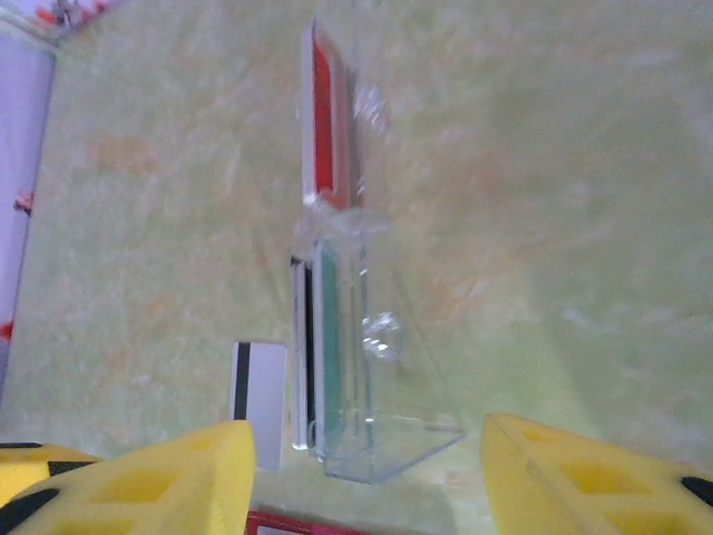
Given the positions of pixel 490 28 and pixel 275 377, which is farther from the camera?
pixel 275 377

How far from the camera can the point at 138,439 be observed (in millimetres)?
379

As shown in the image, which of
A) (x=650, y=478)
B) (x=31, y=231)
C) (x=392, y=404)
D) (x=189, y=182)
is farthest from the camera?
(x=31, y=231)

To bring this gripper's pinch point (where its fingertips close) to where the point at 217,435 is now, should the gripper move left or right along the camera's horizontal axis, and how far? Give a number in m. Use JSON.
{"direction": "left", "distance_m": 0.028}

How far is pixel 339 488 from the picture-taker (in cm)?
26.5

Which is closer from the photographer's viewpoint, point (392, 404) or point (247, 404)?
point (392, 404)

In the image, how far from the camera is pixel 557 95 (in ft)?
0.752

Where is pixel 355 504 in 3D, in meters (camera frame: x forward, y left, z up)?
(0.257, 0.002, -0.141)

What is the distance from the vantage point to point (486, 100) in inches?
9.85

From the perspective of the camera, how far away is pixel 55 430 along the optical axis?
1.508 feet

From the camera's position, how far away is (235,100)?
37.5 cm

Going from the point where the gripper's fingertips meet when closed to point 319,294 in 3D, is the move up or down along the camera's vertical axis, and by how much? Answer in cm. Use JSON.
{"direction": "up", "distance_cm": 2.6}

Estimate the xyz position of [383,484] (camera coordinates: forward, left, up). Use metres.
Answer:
(0.250, -0.014, -0.125)

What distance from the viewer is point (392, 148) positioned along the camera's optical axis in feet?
0.919

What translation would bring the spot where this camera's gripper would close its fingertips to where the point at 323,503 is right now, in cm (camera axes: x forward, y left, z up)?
(17.6, 2.4, -11.0)

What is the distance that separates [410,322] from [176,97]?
13.29 inches

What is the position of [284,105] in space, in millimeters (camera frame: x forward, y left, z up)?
(340, 59, 128)

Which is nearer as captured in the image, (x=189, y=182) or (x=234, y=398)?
(x=234, y=398)

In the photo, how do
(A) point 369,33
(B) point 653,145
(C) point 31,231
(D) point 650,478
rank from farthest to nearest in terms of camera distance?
(C) point 31,231 > (A) point 369,33 > (B) point 653,145 > (D) point 650,478

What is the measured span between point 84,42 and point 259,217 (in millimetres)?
444

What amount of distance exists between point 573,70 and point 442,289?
0.135m

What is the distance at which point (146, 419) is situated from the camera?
377 mm

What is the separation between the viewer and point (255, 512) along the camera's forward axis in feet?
0.957

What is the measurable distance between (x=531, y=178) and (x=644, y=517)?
19.8 cm

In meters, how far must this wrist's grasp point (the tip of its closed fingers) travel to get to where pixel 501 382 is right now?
0.151

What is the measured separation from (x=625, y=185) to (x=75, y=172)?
1.885 feet
